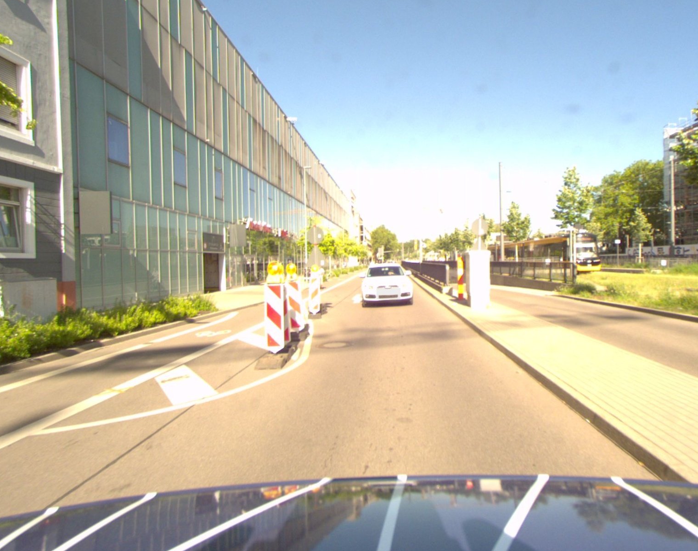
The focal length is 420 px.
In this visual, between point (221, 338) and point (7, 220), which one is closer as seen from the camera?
point (221, 338)

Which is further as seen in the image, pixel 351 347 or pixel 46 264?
pixel 46 264

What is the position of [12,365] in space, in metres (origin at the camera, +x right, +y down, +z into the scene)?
(-5.67, 1.54, 8.09)

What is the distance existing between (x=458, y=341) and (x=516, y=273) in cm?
1993

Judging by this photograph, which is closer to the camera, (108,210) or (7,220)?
(7,220)

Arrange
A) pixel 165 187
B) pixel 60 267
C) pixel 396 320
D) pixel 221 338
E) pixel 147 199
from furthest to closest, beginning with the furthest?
pixel 165 187, pixel 147 199, pixel 60 267, pixel 396 320, pixel 221 338

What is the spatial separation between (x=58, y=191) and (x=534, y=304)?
1677cm

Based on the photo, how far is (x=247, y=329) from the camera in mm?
12465

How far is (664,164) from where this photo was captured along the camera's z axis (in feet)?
217

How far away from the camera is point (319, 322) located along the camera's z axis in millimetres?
12903

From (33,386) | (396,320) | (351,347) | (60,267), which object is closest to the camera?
(33,386)

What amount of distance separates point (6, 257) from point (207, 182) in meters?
14.3

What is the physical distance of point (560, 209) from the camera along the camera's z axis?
20346 mm

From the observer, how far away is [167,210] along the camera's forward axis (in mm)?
22013

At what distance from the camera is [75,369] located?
8300 mm

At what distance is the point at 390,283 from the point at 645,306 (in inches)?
330

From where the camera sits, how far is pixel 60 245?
50.0ft

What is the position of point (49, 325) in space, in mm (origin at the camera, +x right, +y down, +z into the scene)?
(-6237, 1061, 9899)

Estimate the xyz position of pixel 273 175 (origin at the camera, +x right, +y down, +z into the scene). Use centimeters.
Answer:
(-667, -935, 4019)

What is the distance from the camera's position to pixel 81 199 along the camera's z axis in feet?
52.1

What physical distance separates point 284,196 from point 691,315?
38.5 metres

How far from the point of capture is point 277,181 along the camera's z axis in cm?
4166

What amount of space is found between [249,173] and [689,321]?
101 ft
